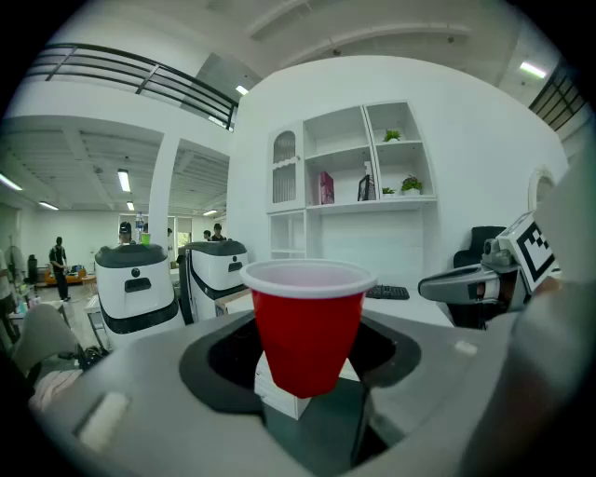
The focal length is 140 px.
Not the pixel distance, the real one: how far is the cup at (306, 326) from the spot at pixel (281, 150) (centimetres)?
104.3
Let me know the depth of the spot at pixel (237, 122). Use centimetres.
172.2
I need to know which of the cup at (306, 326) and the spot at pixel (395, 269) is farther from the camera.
spot at pixel (395, 269)
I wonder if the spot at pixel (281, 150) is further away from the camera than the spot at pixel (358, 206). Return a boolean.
True
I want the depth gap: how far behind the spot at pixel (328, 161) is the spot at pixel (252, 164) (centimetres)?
68.1
